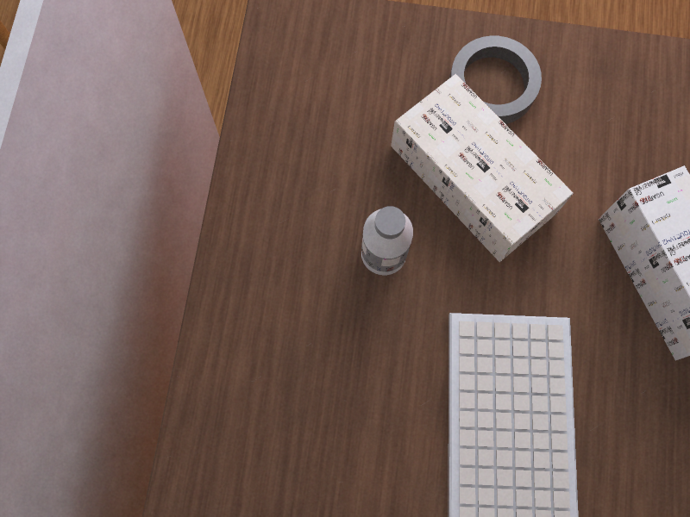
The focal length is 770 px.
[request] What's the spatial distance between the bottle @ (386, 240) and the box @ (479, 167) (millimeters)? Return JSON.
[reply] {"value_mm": 140}
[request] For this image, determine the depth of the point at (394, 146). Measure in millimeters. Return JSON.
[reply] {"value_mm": 886}
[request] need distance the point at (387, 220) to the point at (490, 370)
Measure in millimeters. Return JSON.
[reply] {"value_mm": 199}
